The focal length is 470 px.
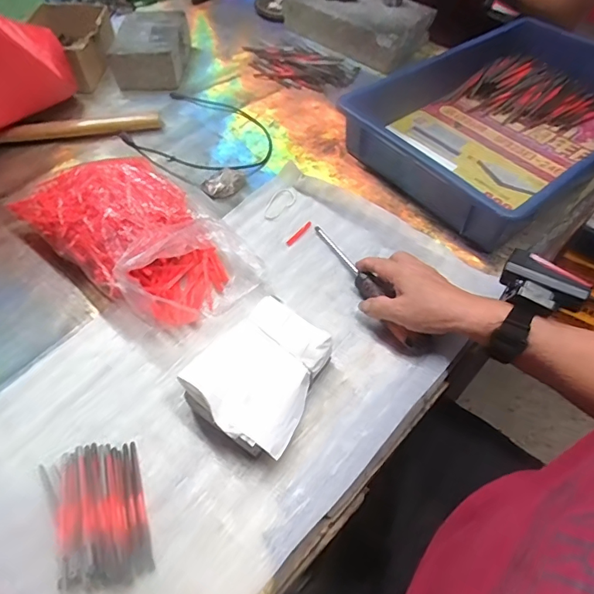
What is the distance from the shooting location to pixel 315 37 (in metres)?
0.869

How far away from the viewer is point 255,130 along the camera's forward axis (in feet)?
2.288

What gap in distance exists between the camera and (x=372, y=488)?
0.433 metres

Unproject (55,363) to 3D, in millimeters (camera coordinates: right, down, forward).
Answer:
(-236, 65, 465)

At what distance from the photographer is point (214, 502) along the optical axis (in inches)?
15.10

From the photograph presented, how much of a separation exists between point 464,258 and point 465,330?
0.533 feet

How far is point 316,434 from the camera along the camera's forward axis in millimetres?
416

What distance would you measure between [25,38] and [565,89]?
801mm

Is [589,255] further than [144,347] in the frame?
Yes

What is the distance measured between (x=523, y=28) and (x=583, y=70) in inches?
5.25

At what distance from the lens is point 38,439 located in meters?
0.422

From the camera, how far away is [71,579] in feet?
1.141

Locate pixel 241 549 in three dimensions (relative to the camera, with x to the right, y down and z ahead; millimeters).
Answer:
(-42, 193, 359)

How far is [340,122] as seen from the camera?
2.323 feet

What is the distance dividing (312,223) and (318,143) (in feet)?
0.583

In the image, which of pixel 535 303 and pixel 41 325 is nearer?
pixel 535 303

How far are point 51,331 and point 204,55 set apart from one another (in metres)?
0.601

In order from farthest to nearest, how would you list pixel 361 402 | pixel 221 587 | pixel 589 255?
pixel 589 255 → pixel 361 402 → pixel 221 587

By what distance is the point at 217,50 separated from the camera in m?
0.872

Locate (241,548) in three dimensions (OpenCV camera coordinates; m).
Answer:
(-0.043, 0.193, 0.360)

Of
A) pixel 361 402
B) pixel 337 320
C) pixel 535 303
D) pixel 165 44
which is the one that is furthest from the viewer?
pixel 165 44

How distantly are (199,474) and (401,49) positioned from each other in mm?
758

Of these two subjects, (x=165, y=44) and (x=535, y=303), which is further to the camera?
(x=165, y=44)
